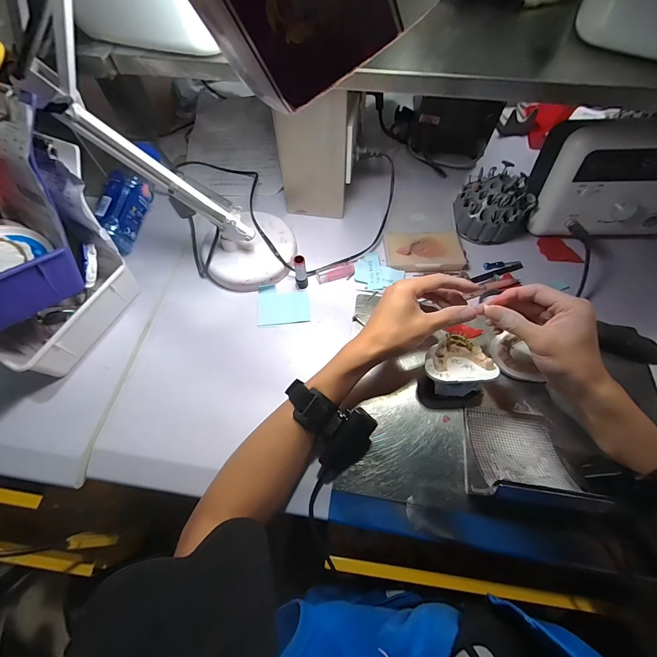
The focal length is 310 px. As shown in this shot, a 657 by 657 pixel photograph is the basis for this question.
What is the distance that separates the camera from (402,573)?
0.429 m

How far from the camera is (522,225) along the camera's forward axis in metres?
0.493

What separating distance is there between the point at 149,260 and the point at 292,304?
0.249 meters

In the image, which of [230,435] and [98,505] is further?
[98,505]

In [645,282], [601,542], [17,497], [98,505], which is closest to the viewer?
[601,542]

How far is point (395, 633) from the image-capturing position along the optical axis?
0.267m

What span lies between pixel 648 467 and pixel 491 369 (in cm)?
15.5

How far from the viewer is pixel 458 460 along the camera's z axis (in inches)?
14.22

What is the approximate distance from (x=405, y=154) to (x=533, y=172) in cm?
23.1

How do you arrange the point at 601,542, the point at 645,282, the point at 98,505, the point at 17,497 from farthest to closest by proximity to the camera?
the point at 98,505 → the point at 645,282 → the point at 17,497 → the point at 601,542

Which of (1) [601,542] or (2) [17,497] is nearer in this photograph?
(1) [601,542]

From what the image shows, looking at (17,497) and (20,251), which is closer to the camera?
(20,251)

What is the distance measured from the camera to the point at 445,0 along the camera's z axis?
15.92 inches

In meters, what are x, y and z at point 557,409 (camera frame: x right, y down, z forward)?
(0.284, 0.100, 0.384)

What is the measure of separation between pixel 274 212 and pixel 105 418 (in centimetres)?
40.0

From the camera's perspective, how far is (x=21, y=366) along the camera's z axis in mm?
352

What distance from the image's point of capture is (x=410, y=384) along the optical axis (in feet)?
1.301

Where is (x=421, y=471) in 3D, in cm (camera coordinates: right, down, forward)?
(10.8, 16.5, 35.7)

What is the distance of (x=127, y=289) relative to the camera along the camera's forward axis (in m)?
0.442

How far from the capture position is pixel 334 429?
32.7 cm

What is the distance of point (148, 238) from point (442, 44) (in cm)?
53.1

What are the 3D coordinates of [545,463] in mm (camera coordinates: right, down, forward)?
(238, 148, 340)

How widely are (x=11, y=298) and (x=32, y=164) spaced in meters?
0.139
